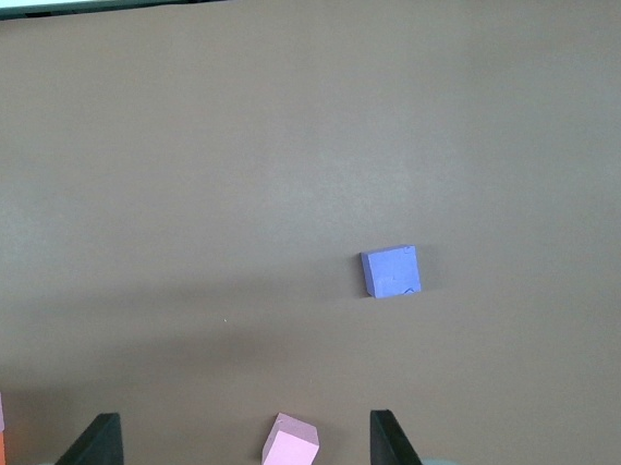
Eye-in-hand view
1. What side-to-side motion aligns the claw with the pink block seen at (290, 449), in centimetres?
3.5 cm right
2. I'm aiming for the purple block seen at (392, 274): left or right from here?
Right
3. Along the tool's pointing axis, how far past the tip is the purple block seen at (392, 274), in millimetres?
About 378 mm
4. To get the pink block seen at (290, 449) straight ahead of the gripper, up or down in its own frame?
Down
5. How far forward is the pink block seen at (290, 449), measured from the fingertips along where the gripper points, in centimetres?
About 37.1 cm
